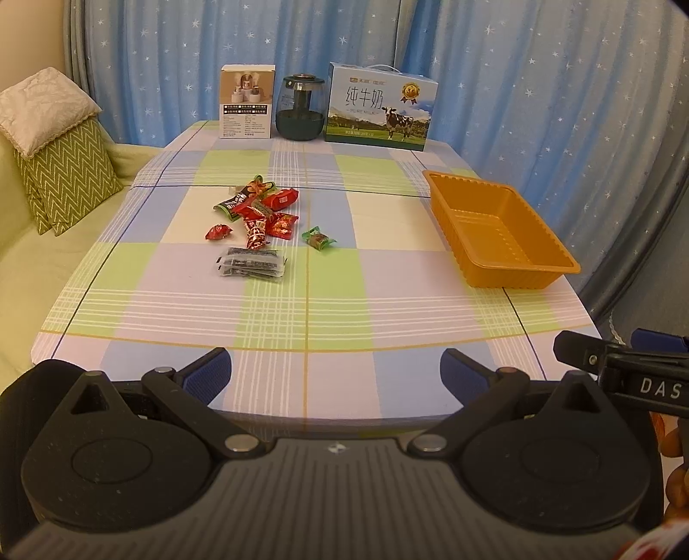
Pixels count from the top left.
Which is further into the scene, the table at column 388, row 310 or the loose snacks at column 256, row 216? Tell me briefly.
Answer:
Probably the loose snacks.
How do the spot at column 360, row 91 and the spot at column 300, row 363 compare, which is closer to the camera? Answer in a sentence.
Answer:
The nearer one is the spot at column 300, row 363.
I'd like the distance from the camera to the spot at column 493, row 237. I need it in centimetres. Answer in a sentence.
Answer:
The spot at column 493, row 237 sits about 54.8 cm away.
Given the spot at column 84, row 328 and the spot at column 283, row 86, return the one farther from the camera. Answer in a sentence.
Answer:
The spot at column 283, row 86, it's more distant.
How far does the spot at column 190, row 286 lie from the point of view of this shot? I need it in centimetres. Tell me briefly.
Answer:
Roughly 37.3 cm from the viewpoint.
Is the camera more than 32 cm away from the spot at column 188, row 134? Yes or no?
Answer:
yes
